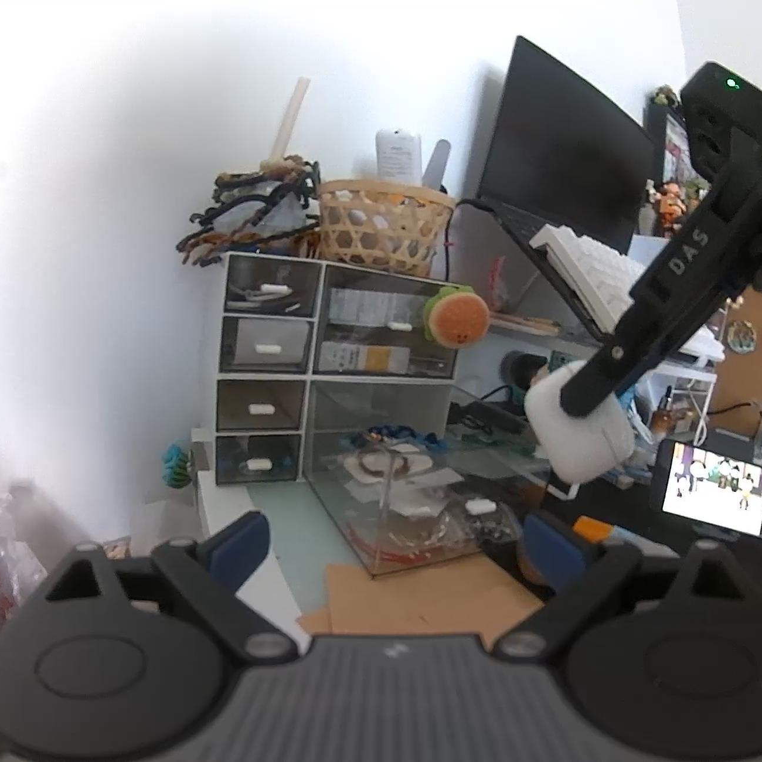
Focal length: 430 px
Working rightmost-first in the camera view, which should be grasped before the other, the burger toy or the laptop?
the laptop
If this photo were mirrored left to right, would the laptop end up on the right half?
no
